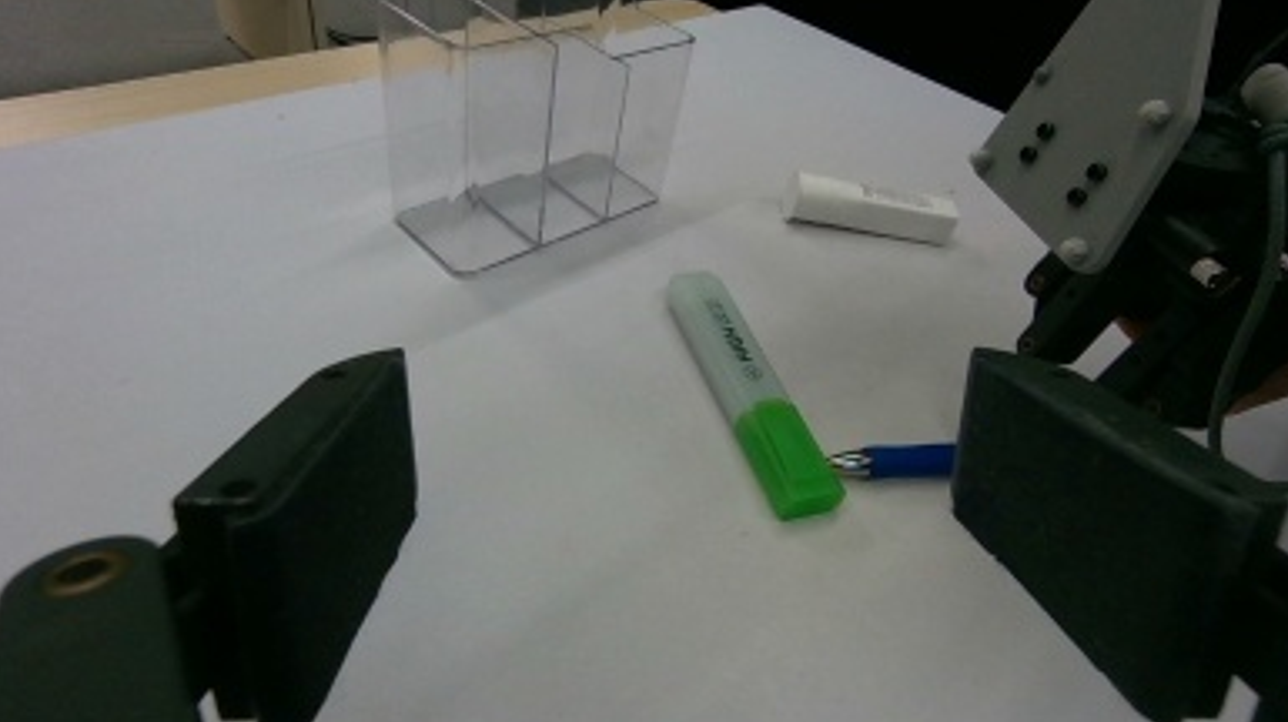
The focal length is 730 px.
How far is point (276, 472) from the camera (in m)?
0.065
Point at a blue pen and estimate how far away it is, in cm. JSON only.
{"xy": [918, 462], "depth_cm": 26.5}
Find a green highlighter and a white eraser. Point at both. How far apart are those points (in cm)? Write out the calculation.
Green highlighter: at (794, 472), depth ~ 24.6 cm
White eraser: at (834, 202), depth ~ 37.4 cm
Offset in the image plane ~ 12.6 cm
Depth offset = 37.4 - 24.6 = 12.8 cm
Total distance = sqrt(offset in the image plane**2 + depth offset**2) = sqrt(12.6**2 + 12.8**2) = 18.0 cm
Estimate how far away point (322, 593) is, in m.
0.071
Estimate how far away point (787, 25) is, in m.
0.633
